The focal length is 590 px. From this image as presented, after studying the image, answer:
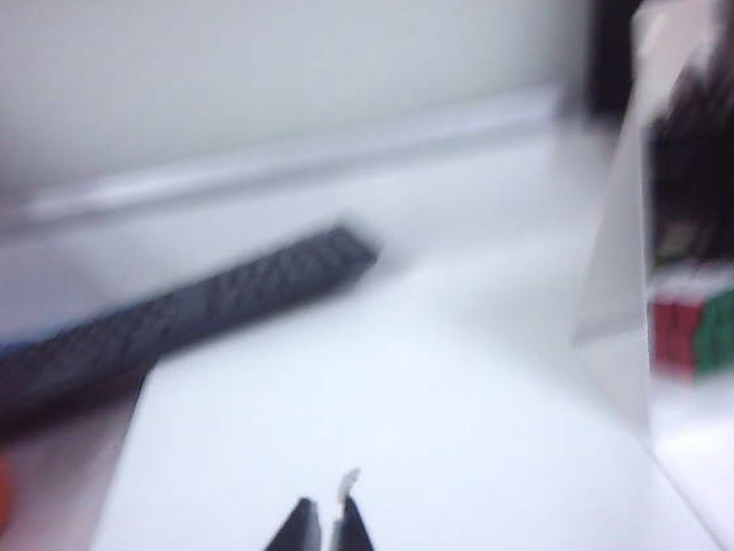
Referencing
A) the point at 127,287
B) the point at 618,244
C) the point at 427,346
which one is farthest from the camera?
the point at 127,287

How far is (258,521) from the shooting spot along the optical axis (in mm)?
330

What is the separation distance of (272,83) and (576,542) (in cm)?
49.7

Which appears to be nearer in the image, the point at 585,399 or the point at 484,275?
the point at 585,399

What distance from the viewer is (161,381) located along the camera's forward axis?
46.5cm

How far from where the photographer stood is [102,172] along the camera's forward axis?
62.0 centimetres

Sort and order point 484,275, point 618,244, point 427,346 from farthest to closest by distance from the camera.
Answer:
point 484,275
point 427,346
point 618,244

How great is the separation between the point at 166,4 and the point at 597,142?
17.44 inches

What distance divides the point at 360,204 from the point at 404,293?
14.3 cm

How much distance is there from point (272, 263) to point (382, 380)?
7.97 inches

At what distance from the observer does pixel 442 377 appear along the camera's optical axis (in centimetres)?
41.8

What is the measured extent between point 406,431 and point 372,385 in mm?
55

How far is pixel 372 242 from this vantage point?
55.9cm

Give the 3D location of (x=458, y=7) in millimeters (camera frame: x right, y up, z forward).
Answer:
(92, 268, 595)

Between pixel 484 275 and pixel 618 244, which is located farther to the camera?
pixel 484 275

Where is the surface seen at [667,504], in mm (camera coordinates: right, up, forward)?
(154, -117, 299)

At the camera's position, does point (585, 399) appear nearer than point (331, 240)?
Yes

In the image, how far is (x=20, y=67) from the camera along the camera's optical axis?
578 mm

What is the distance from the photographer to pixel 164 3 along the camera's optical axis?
0.573m

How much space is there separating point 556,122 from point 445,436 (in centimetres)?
39.4

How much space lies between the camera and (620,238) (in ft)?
1.148

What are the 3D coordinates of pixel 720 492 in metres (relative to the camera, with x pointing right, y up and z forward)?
(0.182, -0.112, 0.300)

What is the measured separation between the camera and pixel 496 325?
0.464 metres
